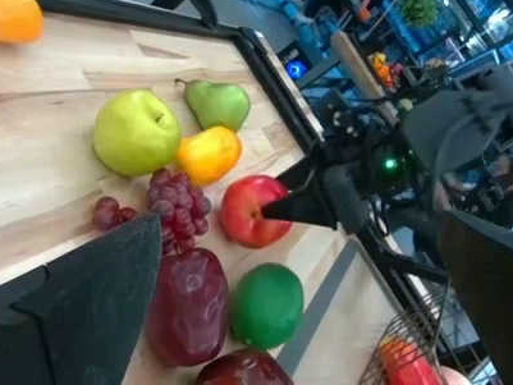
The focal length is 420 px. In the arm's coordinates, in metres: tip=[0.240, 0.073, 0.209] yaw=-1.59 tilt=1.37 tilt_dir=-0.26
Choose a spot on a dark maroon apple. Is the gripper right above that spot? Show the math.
Dark maroon apple: pixel (248, 366)
Where the gripper would land: left of the image
Error right in the image ≈ 0.156 m
Error up in the image ≈ 0.069 m
Image right, in the arm's axes = (cos(yaw), sin(yaw)) = (cos(-1.59), sin(-1.59)) = (-0.019, -1.000)
Image up, in the arm's axes = (-sin(yaw), cos(yaw)) = (1.000, -0.019)
Move = error right × image right + error up × image up = 0.156 × (-0.019, -1.000) + 0.069 × (1.000, -0.019) = (0.066, -0.157) m
Goal = tip + move = (0.240, 0.073) + (0.066, -0.157) = (0.306, -0.084) m
Length of the move = √(0.066² + (-0.157)²) = 0.170 m
Lined up (within 0.02 m)? 0.170 ≥ 0.02, so no
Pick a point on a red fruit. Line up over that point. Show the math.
Red fruit: pixel (256, 191)
Where the gripper would land: left of the image
Error right in the image ≈ 0.157 m
Error up in the image ≈ 0.258 m
Image right, in the arm's axes = (cos(yaw), sin(yaw)) = (cos(-1.59), sin(-1.59)) = (-0.019, -1.000)
Image up, in the arm's axes = (-sin(yaw), cos(yaw)) = (1.000, -0.019)
Move = error right × image right + error up × image up = 0.157 × (-0.019, -1.000) + 0.258 × (1.000, -0.019) = (0.255, -0.162) m
Goal = tip + move = (0.240, 0.073) + (0.255, -0.162) = (0.495, -0.089) m
Length of the move = √(0.255² + (-0.162)²) = 0.302 m
Lined up before the move (within 0.02 m)? 0.302 ≥ 0.02, so no
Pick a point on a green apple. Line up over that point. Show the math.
Green apple: pixel (137, 129)
Where the gripper would land: left of the image
Error right in the image ≈ 0.013 m
Error up in the image ≈ 0.222 m
Image right, in the arm's axes = (cos(yaw), sin(yaw)) = (cos(-1.59), sin(-1.59)) = (-0.019, -1.000)
Image up, in the arm's axes = (-sin(yaw), cos(yaw)) = (1.000, -0.019)
Move = error right × image right + error up × image up = 0.013 × (-0.019, -1.000) + 0.222 × (1.000, -0.019) = (0.222, -0.017) m
Goal = tip + move = (0.240, 0.073) + (0.222, -0.017) = (0.462, 0.056) m
Length of the move = √(0.222² + (-0.017)²) = 0.223 m
Lined up before the move (within 0.02 m)? 0.223 ≥ 0.02, so no
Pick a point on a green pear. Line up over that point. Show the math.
Green pear: pixel (216, 99)
Where the gripper would land: left of the image
Error right in the image ≈ 0.092 m
Error up in the image ≈ 0.381 m
Image right, in the arm's axes = (cos(yaw), sin(yaw)) = (cos(-1.59), sin(-1.59)) = (-0.019, -1.000)
Image up, in the arm's axes = (-sin(yaw), cos(yaw)) = (1.000, -0.019)
Move = error right × image right + error up × image up = 0.092 × (-0.019, -1.000) + 0.381 × (1.000, -0.019) = (0.379, -0.099) m
Goal = tip + move = (0.240, 0.073) + (0.379, -0.099) = (0.619, -0.026) m
Length of the move = √(0.379² + (-0.099)²) = 0.392 m
Lined up before the move (within 0.02 m)? 0.392 ≥ 0.02, so no
